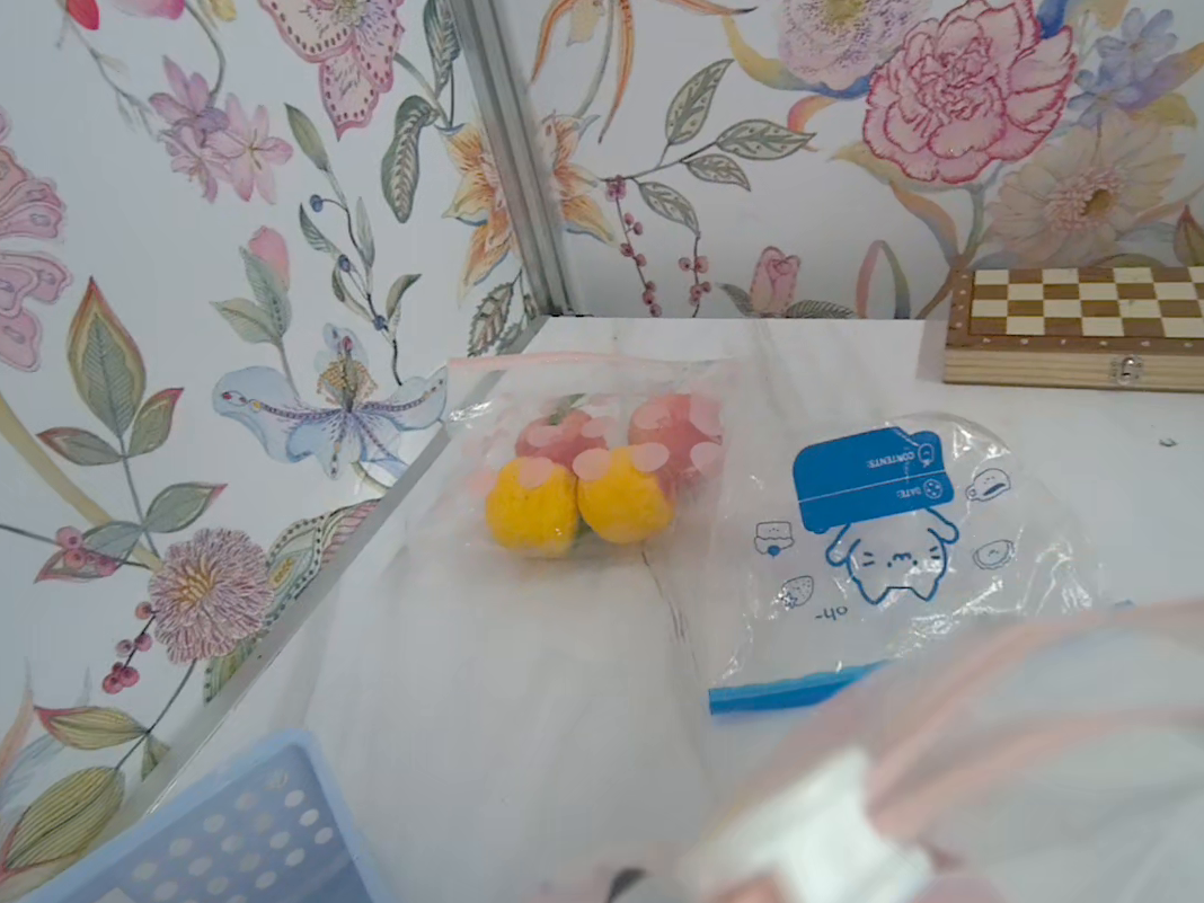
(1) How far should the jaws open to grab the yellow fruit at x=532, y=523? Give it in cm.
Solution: 5.8 cm.
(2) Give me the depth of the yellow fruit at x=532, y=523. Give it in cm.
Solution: 47.9 cm.
